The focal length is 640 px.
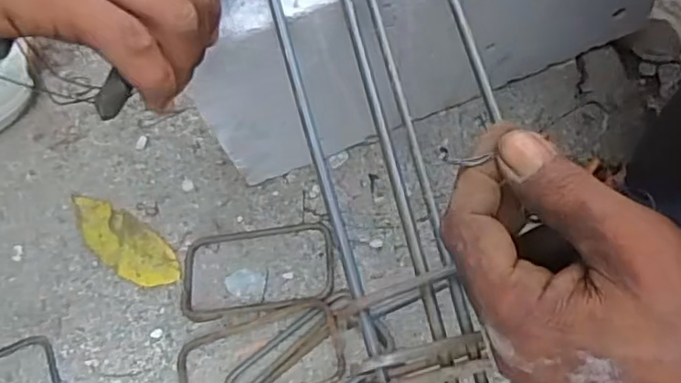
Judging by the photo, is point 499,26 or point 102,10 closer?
point 102,10

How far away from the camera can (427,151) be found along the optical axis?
550mm

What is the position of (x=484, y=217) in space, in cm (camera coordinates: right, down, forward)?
(5.1, 0.9, 21.8)

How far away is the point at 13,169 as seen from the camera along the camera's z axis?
587 mm

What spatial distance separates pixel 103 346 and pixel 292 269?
152 millimetres

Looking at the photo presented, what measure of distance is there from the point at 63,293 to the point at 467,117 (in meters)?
0.363

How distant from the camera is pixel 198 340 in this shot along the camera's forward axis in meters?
0.493

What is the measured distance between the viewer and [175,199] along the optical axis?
55.7 centimetres

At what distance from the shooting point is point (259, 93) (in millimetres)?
427

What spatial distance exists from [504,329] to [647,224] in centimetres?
5.7

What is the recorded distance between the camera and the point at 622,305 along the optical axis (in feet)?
0.622

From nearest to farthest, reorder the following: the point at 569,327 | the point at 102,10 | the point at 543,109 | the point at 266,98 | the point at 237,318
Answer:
the point at 569,327 → the point at 102,10 → the point at 266,98 → the point at 237,318 → the point at 543,109

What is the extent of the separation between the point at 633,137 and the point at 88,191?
48.0 cm

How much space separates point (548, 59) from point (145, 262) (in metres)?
0.385

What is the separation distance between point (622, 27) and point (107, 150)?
468 mm

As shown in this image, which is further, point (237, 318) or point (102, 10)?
point (237, 318)

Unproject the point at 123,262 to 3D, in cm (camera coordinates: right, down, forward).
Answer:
(-17.3, 5.8, 53.6)

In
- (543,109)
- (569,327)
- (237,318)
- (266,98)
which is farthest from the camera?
(543,109)

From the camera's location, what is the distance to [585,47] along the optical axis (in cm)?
55.4

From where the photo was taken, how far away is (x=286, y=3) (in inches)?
14.62

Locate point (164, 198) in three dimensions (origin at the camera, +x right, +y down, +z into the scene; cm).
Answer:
(-14.6, 0.7, 55.8)

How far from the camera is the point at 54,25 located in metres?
0.251
